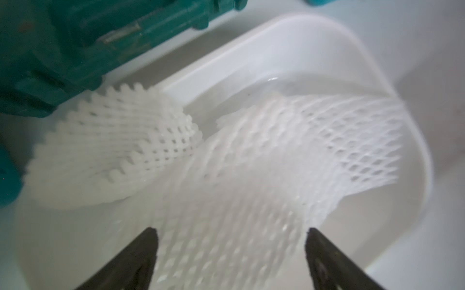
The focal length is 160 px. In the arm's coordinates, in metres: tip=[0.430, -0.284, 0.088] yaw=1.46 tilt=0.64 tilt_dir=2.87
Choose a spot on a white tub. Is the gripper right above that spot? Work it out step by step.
White tub: pixel (420, 154)
Where the gripper would land: (223, 210)
Offset right in the picture ≈ 0.128 m
Offset up in the picture ≈ 0.045 m
Picture right, in the arm's axes = (cos(yaw), sin(yaw)) = (cos(1.46), sin(1.46)) = (0.111, 0.994)
Picture up, in the arm's axes = (-sin(yaw), cos(yaw)) = (-0.994, 0.111)
Move = offset right × picture right + offset up × picture up = 0.128 × (0.111, 0.994) + 0.045 × (-0.994, 0.111) = (-0.031, 0.132) m
Target = tip + move = (0.430, -0.284) + (-0.031, 0.132) = (0.399, -0.152) m
Length of the move = √((-0.031)² + 0.132²) = 0.136 m
Lined up (within 0.02 m)? 0.136 ≥ 0.02, so no
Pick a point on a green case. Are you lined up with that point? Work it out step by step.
Green case: pixel (75, 40)
Where the gripper would land: (223, 210)
Offset right in the picture ≈ -0.121 m
Offset up in the picture ≈ 0.130 m
Picture right, in the arm's axes = (cos(yaw), sin(yaw)) = (cos(1.46), sin(1.46)) = (0.111, 0.994)
Picture up, in the arm's axes = (-sin(yaw), cos(yaw)) = (-0.994, 0.111)
Move = offset right × picture right + offset up × picture up = -0.121 × (0.111, 0.994) + 0.130 × (-0.994, 0.111) = (-0.143, -0.106) m
Target = tip + move = (0.430, -0.284) + (-0.143, -0.106) = (0.287, -0.390) m
Length of the move = √((-0.143)² + (-0.106)²) = 0.178 m
Lined up (within 0.02 m)? 0.178 ≥ 0.02, so no
